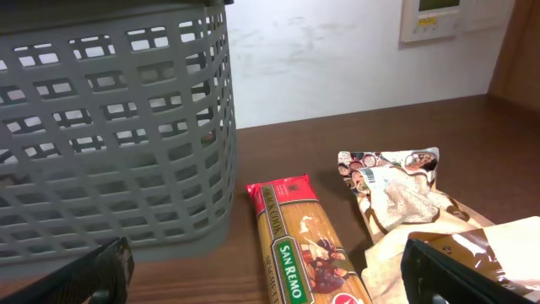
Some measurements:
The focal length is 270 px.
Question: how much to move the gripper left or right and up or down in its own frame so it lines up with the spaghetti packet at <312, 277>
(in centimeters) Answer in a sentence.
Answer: The sideways and vertical offset from the gripper's axis to the spaghetti packet at <312, 277> is 3.9cm to the right and 12.8cm down.

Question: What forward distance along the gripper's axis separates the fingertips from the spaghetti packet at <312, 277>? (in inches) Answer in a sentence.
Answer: Counting only the direction the gripper points, the spaghetti packet at <312, 277> is ahead of the jaw tips by 3.9in.

